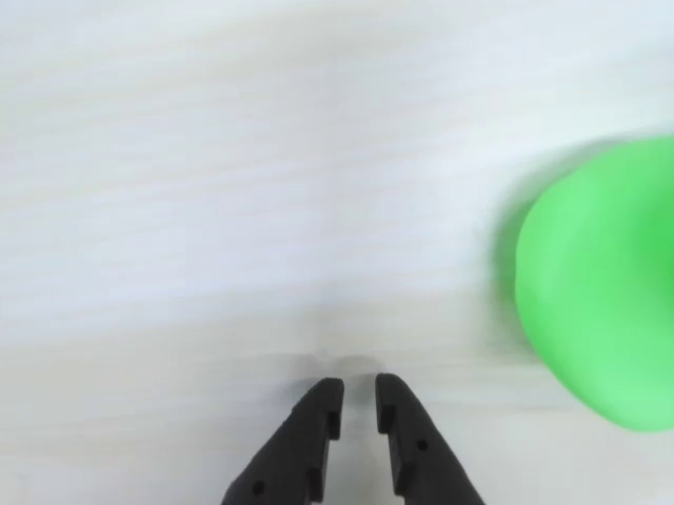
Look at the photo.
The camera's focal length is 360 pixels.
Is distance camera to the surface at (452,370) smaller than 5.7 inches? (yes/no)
Yes
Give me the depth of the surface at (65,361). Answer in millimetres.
I'd estimate 125 millimetres.
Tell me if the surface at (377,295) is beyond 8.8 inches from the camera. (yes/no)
No
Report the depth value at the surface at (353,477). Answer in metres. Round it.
The surface at (353,477) sits about 0.11 metres away.
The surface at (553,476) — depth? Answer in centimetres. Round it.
Depth: 10 centimetres.
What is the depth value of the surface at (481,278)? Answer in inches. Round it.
It's 4 inches away.
